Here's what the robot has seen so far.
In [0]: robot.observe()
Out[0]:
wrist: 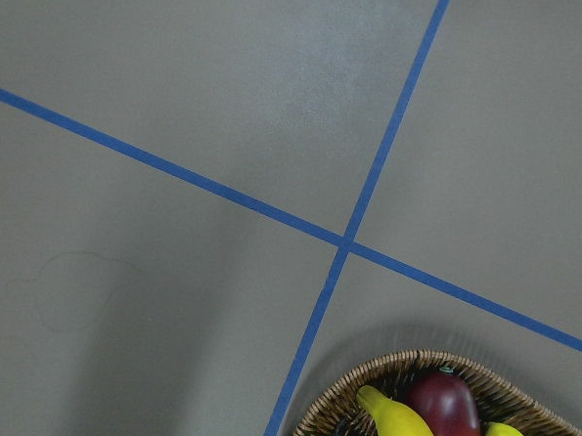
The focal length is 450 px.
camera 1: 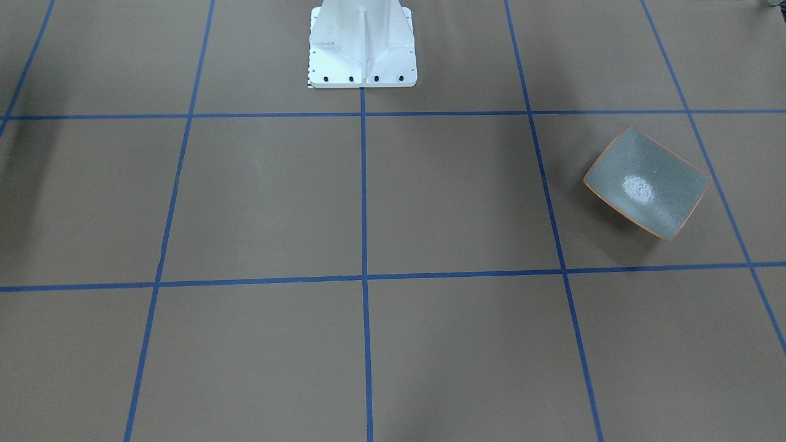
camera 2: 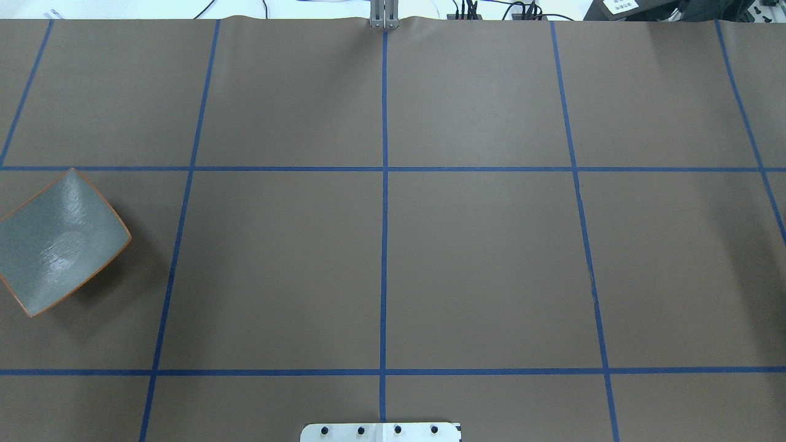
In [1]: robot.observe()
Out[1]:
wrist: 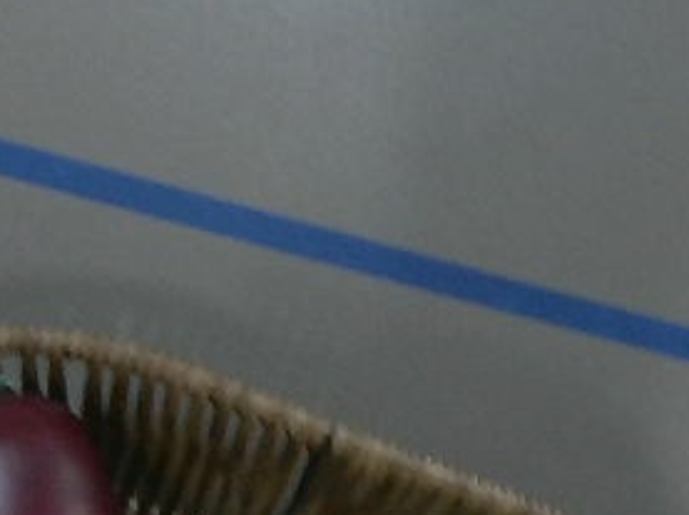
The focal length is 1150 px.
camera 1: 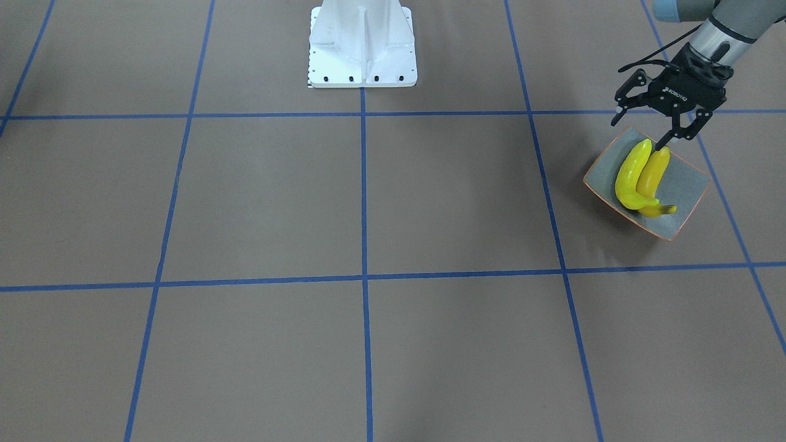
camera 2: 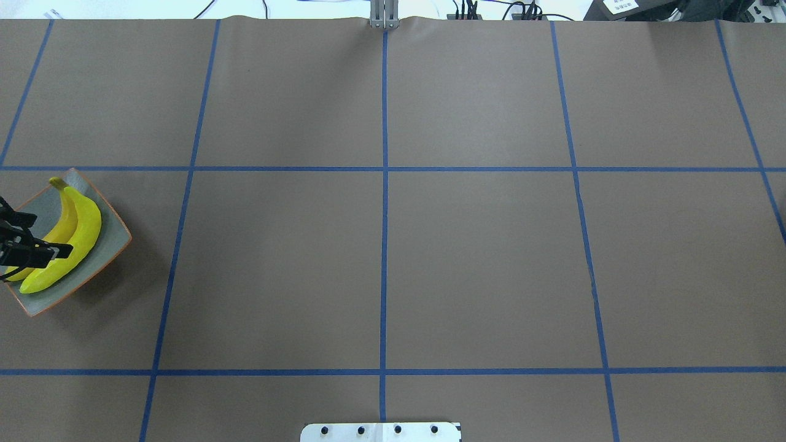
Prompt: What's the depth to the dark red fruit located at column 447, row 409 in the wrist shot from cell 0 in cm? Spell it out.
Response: Thirty-three centimetres.

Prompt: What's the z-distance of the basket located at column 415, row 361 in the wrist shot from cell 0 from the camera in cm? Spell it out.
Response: Thirty-six centimetres.

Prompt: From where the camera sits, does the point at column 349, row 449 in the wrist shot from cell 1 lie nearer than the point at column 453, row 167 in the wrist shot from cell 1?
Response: Yes.

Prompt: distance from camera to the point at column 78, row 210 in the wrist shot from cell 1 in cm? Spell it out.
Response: Thirty-one centimetres.

